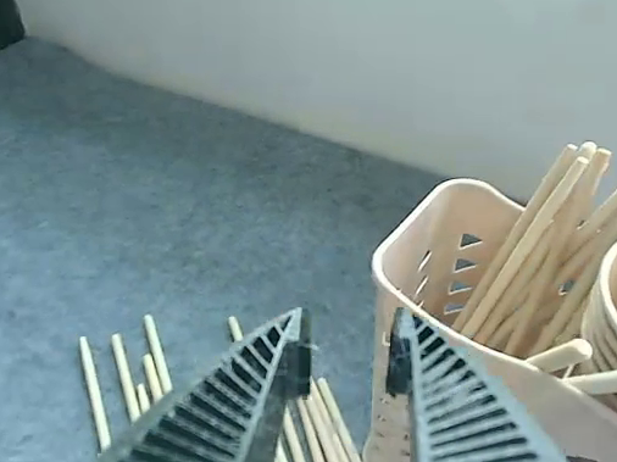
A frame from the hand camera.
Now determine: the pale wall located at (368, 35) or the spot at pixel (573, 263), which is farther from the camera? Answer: The pale wall located at (368, 35) is more distant.
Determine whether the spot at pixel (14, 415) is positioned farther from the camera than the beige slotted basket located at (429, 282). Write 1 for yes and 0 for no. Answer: 1
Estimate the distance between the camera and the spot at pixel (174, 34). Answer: Maybe 0.571m.
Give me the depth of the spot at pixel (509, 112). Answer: I'd say 0.426m.
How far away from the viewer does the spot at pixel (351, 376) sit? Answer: It's 0.343m away.
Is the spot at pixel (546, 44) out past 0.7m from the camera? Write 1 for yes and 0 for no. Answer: 0
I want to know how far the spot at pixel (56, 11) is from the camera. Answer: I'd say 0.648m.
